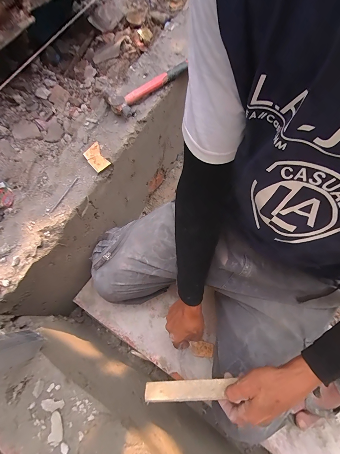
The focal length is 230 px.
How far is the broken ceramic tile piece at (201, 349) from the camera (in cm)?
59.6
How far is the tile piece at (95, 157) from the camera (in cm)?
53.4
